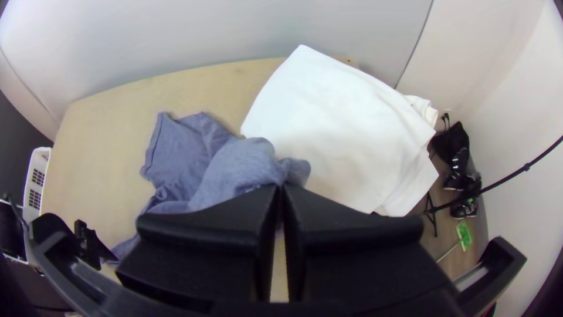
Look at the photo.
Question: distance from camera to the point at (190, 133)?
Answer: 40 cm.

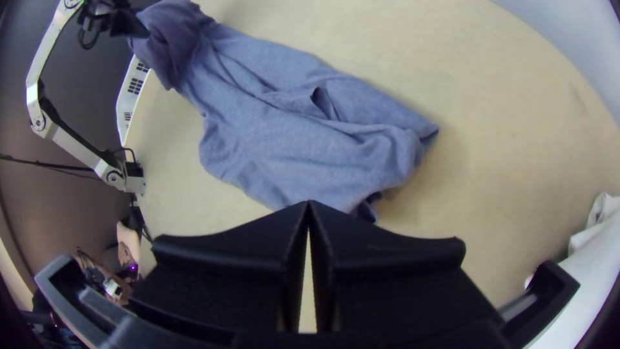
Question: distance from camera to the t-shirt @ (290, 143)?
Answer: 23 cm.

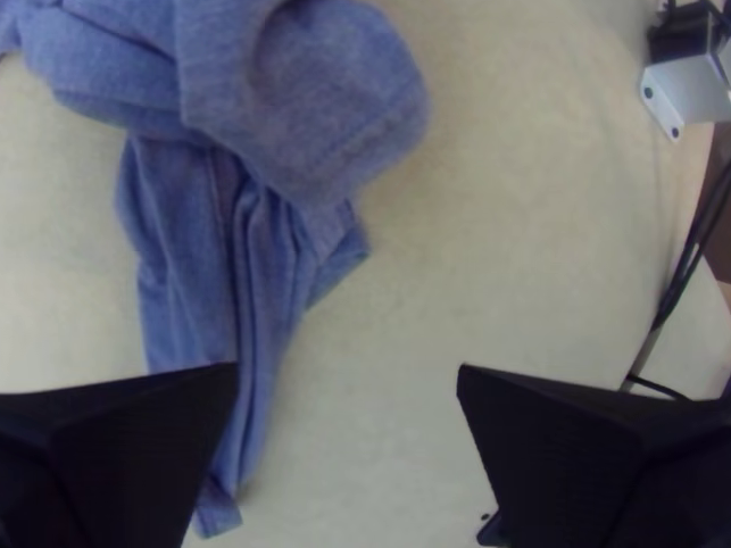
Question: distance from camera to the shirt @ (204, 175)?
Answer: 13 cm.

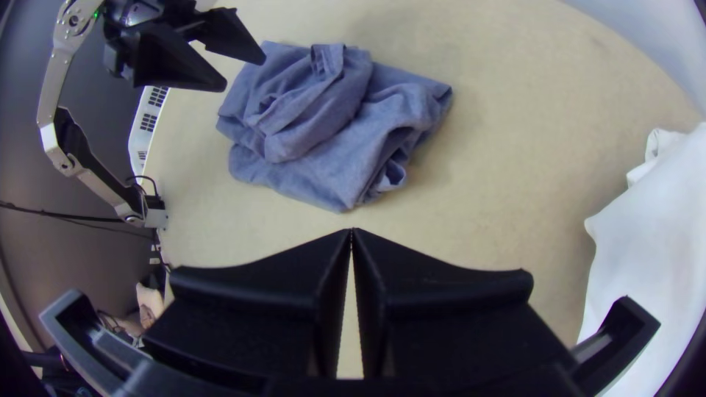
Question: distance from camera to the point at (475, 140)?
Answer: 22 cm.

